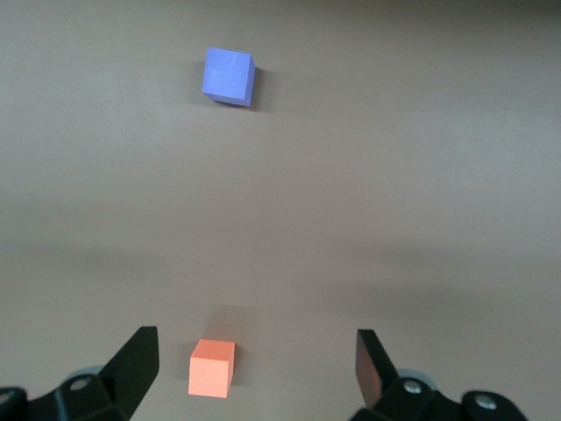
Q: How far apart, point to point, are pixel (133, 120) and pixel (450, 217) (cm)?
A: 52.2 cm
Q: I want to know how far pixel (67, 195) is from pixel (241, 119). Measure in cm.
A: 30.8 cm
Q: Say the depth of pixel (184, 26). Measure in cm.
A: 50.3 cm
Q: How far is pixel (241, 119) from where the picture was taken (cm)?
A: 52.2 cm
